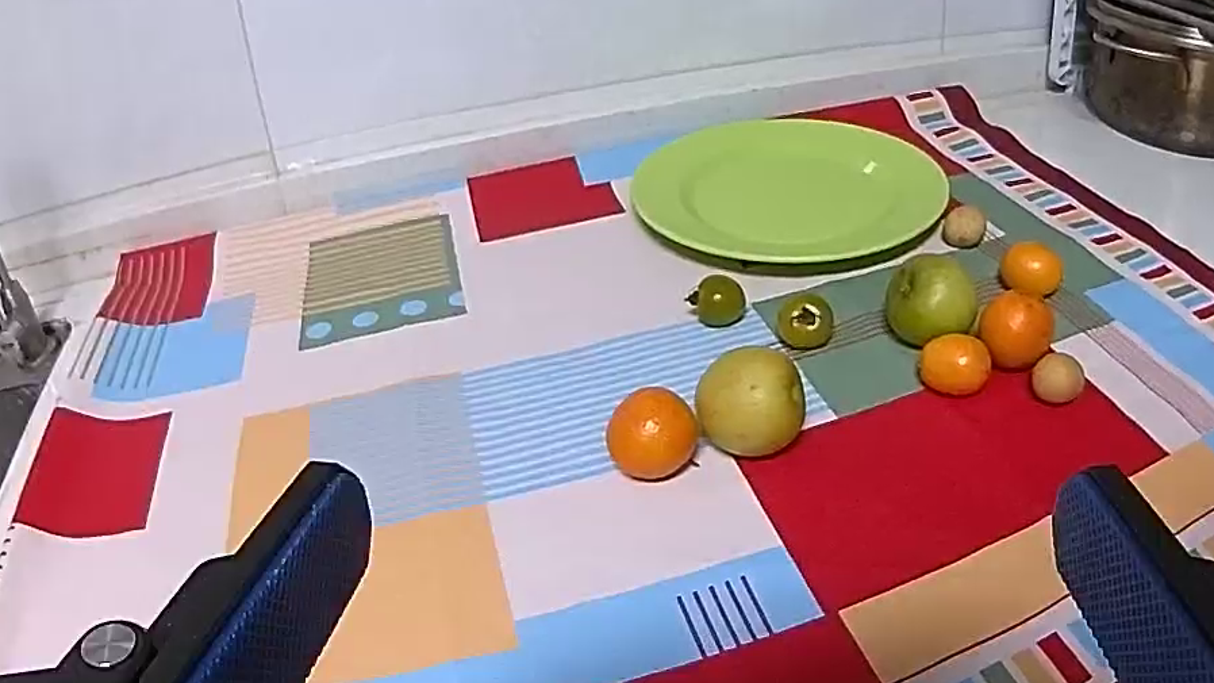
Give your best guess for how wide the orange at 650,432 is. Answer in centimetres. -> 4.1 centimetres
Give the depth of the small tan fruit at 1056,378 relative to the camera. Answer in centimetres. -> 37.6 centimetres
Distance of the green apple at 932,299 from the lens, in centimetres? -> 41.2 centimetres
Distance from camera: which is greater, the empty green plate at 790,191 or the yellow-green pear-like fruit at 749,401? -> the empty green plate
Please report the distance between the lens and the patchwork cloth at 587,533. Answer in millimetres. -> 331 millimetres
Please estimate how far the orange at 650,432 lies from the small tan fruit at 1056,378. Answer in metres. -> 0.197 metres
